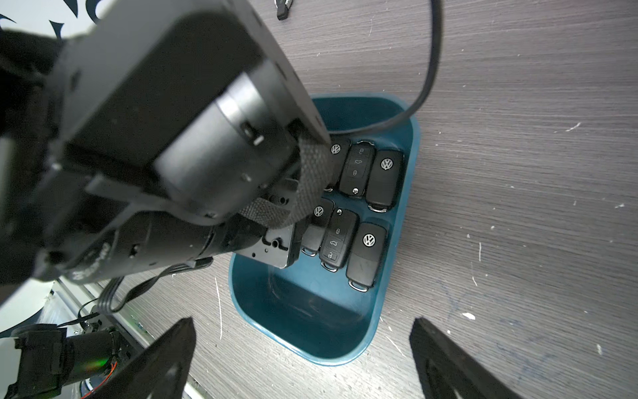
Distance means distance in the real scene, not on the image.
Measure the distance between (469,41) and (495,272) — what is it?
0.820ft

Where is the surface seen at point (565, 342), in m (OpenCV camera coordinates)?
(0.205, 0.106, 0.178)

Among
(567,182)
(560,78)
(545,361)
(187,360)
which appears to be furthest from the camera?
(560,78)

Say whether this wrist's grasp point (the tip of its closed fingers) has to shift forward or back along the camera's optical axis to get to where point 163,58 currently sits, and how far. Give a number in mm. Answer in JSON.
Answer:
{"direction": "back", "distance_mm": 45}

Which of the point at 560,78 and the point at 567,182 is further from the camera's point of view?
the point at 560,78

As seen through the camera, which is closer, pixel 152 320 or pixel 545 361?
pixel 545 361

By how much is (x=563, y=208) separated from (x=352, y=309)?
213 millimetres

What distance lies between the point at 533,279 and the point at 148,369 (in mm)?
276

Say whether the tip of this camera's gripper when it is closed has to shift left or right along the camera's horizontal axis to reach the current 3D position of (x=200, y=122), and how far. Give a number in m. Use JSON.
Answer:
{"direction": "left", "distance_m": 0.031}

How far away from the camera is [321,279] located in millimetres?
272

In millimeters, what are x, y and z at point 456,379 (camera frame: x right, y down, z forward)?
(44, 50, 67)

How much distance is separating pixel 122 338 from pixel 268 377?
29.9cm

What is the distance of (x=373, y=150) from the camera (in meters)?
0.263

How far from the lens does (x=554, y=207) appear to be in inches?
7.89

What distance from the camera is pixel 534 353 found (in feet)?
0.604

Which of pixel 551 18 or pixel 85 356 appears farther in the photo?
pixel 85 356

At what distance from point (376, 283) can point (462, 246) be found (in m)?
0.092

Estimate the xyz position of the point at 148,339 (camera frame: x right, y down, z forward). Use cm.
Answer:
(-27.3, 22.0, 37.7)

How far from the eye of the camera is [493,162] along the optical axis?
22.9cm

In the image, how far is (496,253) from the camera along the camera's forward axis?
0.210 meters

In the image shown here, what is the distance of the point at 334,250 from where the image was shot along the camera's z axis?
0.254m

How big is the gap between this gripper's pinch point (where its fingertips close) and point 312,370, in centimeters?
20.7

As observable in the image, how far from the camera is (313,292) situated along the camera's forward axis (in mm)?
272

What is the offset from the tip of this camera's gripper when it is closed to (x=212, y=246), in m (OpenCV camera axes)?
(-0.058, -0.026, 0.035)

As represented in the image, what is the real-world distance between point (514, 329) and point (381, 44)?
34.9cm

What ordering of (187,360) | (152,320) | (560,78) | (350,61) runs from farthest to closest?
(152,320)
(350,61)
(560,78)
(187,360)

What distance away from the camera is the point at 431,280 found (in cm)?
22.8
